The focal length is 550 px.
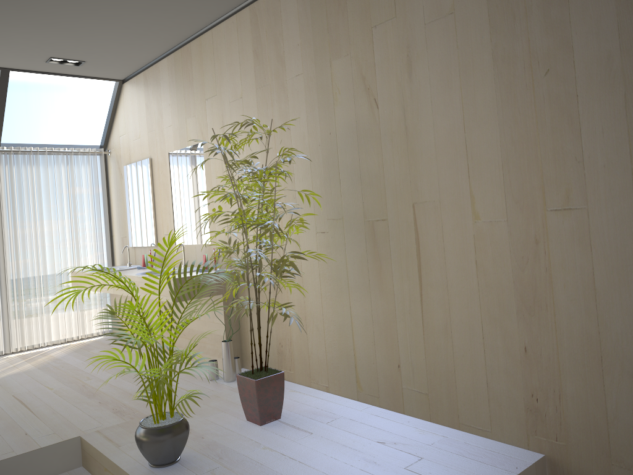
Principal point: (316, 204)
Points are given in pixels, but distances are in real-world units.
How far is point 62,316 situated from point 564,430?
5084 millimetres

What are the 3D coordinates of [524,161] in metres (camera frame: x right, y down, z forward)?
(0.93, -0.19, 2.45)

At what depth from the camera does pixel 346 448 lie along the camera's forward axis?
267 centimetres

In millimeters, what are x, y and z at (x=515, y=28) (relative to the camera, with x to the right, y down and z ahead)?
(892, -787, 2449)

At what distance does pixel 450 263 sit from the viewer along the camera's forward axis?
277 centimetres

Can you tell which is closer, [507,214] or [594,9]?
[594,9]

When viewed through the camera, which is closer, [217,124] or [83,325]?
[217,124]

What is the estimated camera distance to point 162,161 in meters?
5.22

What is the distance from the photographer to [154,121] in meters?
5.30

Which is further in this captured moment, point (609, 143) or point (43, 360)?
point (43, 360)

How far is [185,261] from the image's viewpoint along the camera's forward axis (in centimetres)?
465

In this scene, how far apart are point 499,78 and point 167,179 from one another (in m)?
3.47

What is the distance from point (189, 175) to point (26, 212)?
208cm

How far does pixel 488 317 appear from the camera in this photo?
262 centimetres

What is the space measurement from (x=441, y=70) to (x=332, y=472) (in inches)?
77.8

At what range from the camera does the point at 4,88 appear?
5.24 metres

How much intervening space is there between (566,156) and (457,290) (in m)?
0.85

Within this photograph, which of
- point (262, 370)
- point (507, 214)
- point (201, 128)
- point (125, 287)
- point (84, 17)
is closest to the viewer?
point (507, 214)

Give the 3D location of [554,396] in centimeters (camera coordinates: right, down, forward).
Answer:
(104, 84, 239)

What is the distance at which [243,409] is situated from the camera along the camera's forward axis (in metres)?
3.15

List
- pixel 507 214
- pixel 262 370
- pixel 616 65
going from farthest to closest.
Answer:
pixel 262 370, pixel 507 214, pixel 616 65

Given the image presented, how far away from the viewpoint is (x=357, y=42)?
3.19 metres

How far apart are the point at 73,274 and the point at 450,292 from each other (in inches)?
173
